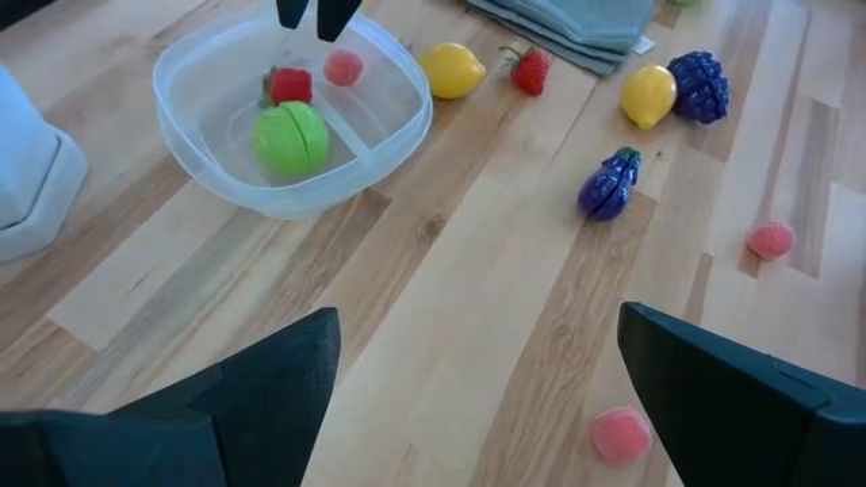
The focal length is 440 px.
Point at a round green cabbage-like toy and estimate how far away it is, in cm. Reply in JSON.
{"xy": [290, 130], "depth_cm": 28.8}
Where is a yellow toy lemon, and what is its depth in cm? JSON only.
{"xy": [647, 100], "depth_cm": 36.5}
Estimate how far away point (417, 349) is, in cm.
27.8
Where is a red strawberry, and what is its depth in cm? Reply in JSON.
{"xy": [531, 66], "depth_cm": 37.5}
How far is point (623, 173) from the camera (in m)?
0.325
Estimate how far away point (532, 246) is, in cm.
32.1
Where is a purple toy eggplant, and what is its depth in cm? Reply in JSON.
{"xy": [602, 200], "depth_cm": 31.5}
